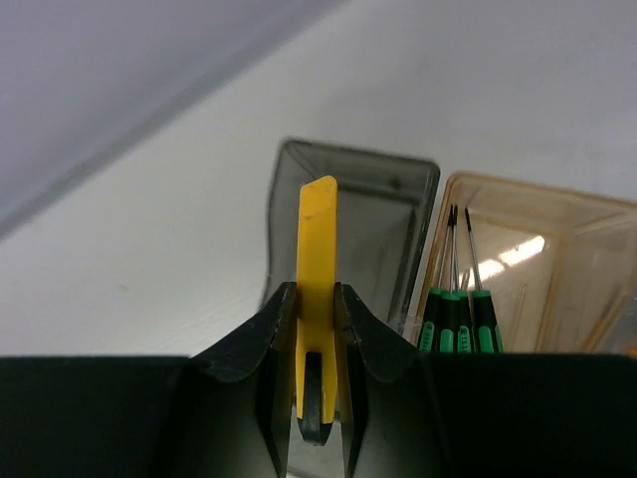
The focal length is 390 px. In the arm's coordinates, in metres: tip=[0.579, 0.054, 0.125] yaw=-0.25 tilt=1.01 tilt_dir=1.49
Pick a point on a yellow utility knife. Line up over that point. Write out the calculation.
Yellow utility knife: at (318, 224)
Spot straight below the gripper: (315, 292)
Error right in the image ≈ 0.008 m
Error up in the image ≈ 0.023 m
Image right, in the arm's axes = (cos(yaw), sin(yaw)) = (cos(-0.25), sin(-0.25)) = (0.969, -0.247)
Image up, in the arm's axes = (-sin(yaw), cos(yaw)) = (0.247, 0.969)
Move = error right × image right + error up × image up = 0.008 × (0.969, -0.247) + 0.023 × (0.247, 0.969) = (0.013, 0.020) m
Target = tip + move = (0.579, 0.054) + (0.013, 0.020) = (0.592, 0.074) m
Distance to move = √(0.013² + 0.020²) = 0.024 m
Lined up before the move (within 0.02 m)? 0.024 ≥ 0.02, so no
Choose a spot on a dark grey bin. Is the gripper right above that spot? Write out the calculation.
Dark grey bin: at (393, 209)
Spot straight below the gripper: (315, 292)
Error right in the image ≈ 0.023 m
Error up in the image ≈ 0.051 m
Image right, in the arm's axes = (cos(yaw), sin(yaw)) = (cos(-0.25), sin(-0.25)) = (0.969, -0.247)
Image up, in the arm's axes = (-sin(yaw), cos(yaw)) = (0.247, 0.969)
Move = error right × image right + error up × image up = 0.023 × (0.969, -0.247) + 0.051 × (0.247, 0.969) = (0.035, 0.044) m
Target = tip + move = (0.579, 0.054) + (0.035, 0.044) = (0.614, 0.098) m
Distance to move = √(0.035² + 0.044²) = 0.056 m
Lined up (within 0.02 m)? 0.056 ≥ 0.02, so no
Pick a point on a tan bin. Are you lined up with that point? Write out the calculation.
Tan bin: at (567, 249)
Spot straight below the gripper: (315, 292)
Error right in the image ≈ 0.120 m
Error up in the image ≈ 0.022 m
Image right, in the arm's axes = (cos(yaw), sin(yaw)) = (cos(-0.25), sin(-0.25)) = (0.969, -0.247)
Image up, in the arm's axes = (-sin(yaw), cos(yaw)) = (0.247, 0.969)
Move = error right × image right + error up × image up = 0.120 × (0.969, -0.247) + 0.022 × (0.247, 0.969) = (0.122, -0.008) m
Target = tip + move = (0.579, 0.054) + (0.122, -0.008) = (0.701, 0.046) m
Distance to move = √(0.122² + (-0.008)²) = 0.122 m
Lined up (within 0.02 m)? 0.122 ≥ 0.02, so no
